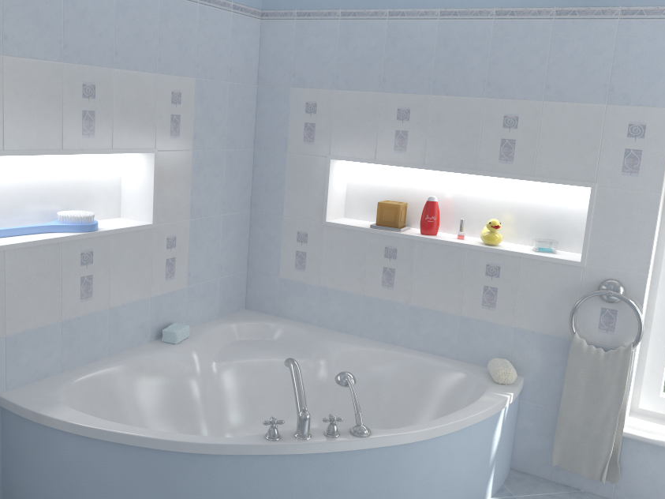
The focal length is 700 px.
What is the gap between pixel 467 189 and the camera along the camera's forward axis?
339 cm

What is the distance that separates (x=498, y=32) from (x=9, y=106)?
1996 millimetres

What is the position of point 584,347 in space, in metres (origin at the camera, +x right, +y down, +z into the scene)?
(1.06, 0.41, 2.98)

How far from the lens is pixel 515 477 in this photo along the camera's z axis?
10.5 ft

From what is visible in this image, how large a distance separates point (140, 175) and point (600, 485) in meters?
2.44

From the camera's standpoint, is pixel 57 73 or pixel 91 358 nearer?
pixel 57 73

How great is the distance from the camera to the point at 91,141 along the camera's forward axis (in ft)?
9.01

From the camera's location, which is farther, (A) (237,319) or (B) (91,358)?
(A) (237,319)

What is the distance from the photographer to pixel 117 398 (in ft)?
9.61

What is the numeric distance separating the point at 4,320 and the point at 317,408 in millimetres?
1485

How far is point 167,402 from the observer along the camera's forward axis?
3.09 meters

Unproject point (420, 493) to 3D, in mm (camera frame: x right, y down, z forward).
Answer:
(329, 910, 2631)

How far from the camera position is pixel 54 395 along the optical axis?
2.59 m

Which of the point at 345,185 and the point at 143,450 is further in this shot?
the point at 345,185

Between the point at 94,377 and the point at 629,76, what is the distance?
2482 millimetres

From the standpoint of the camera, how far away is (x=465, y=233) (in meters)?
3.42

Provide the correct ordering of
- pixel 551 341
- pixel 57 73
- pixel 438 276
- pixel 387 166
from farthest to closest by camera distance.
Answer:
pixel 387 166 → pixel 438 276 → pixel 551 341 → pixel 57 73

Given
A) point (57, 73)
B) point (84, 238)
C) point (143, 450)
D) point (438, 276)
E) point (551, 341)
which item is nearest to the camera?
point (143, 450)

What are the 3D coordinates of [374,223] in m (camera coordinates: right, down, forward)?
(0.22, -0.14, 3.64)

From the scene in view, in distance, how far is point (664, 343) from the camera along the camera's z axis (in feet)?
10.0

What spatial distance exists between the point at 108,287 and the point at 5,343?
0.51 m

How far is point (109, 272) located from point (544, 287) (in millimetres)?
1880

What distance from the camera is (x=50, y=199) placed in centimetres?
285
